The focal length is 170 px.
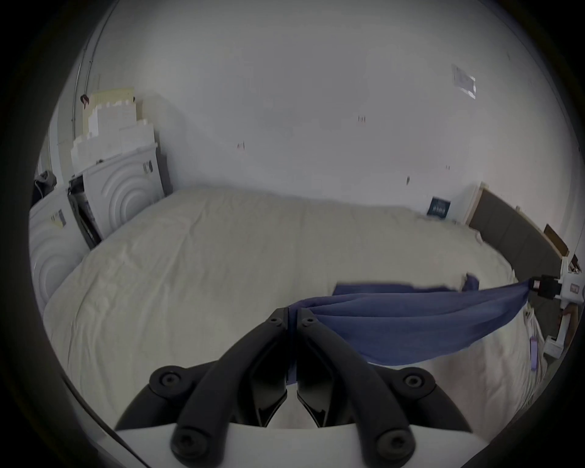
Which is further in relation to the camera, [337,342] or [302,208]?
[302,208]

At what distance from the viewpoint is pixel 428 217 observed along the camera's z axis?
2.727 feet

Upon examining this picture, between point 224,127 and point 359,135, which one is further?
point 224,127

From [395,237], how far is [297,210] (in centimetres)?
43.0

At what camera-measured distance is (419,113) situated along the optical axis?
605 millimetres

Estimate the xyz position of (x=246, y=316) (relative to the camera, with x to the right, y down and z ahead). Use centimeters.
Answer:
(-9.9, 17.3, 33.2)

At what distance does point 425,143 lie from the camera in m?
0.69

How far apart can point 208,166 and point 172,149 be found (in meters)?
0.34

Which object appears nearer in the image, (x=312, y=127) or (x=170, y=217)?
(x=170, y=217)

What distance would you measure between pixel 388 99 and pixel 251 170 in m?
0.86

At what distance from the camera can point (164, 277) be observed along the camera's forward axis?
0.38 m

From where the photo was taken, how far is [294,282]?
16.42 inches

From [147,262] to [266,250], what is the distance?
0.40 metres

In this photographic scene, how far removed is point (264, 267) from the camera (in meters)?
0.46

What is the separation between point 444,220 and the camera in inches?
32.31

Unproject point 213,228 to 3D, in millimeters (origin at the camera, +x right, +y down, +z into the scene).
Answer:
(-295, -21, 595)

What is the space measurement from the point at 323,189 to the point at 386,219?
1.276ft

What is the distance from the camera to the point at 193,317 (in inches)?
12.15

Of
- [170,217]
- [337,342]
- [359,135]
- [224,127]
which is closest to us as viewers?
[337,342]

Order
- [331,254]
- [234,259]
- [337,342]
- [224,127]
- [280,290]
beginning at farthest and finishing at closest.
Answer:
[224,127]
[331,254]
[234,259]
[280,290]
[337,342]

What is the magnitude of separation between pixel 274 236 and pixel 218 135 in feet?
2.50

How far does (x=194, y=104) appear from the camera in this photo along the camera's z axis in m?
0.75

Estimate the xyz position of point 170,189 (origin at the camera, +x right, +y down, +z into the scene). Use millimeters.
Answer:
(-956, -355, 1096)
